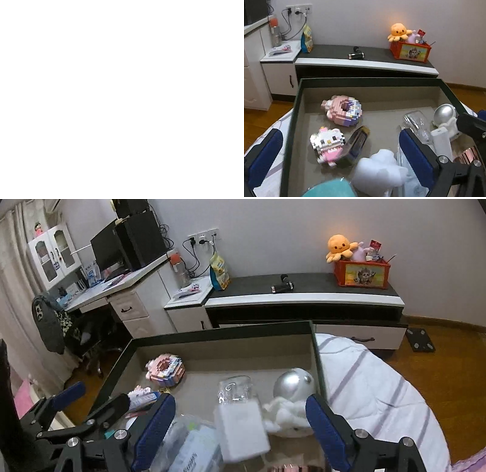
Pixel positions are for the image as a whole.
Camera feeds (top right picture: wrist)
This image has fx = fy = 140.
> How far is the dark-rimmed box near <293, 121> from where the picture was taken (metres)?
about 0.156 metres
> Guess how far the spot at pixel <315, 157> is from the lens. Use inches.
about 6.8 inches
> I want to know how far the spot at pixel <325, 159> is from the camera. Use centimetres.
about 15.6 centimetres
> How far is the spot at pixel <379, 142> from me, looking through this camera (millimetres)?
about 209 millimetres
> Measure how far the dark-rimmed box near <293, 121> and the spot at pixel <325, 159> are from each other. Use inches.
about 2.4 inches
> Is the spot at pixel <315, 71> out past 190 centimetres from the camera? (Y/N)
N
